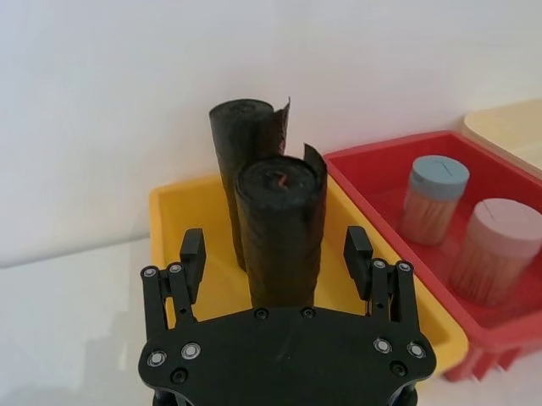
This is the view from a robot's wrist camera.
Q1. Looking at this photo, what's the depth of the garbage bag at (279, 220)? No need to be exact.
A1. About 155 mm

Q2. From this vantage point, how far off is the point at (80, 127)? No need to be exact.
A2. About 314 mm

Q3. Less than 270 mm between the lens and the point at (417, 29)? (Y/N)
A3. N

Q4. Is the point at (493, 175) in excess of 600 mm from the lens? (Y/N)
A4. N

